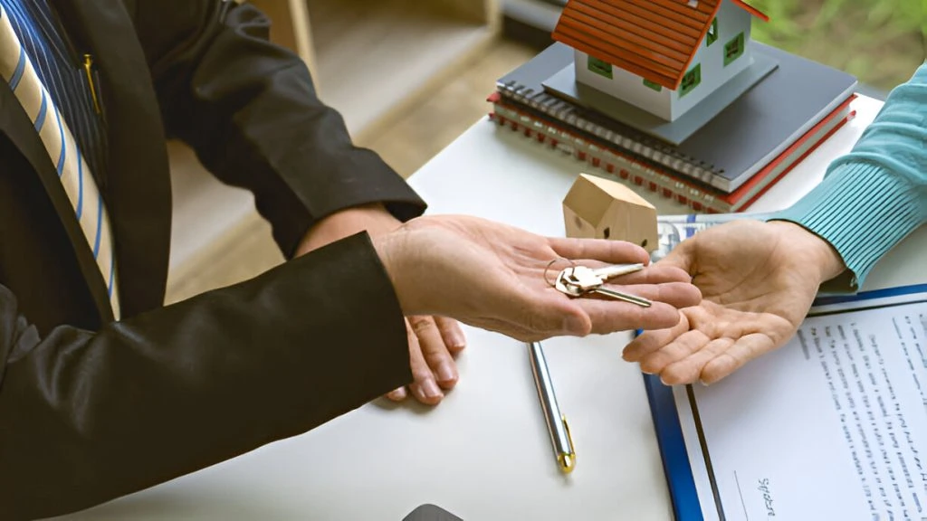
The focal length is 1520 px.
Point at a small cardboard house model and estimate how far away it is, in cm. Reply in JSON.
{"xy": [609, 213], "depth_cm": 106.2}
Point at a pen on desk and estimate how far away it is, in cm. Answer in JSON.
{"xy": [551, 411], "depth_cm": 100.1}
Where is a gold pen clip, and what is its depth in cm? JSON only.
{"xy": [572, 454], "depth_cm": 97.5}
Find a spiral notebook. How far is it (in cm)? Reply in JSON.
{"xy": [719, 137], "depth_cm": 114.9}
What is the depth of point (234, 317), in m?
0.953
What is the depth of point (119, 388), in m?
0.940
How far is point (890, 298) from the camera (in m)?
1.037
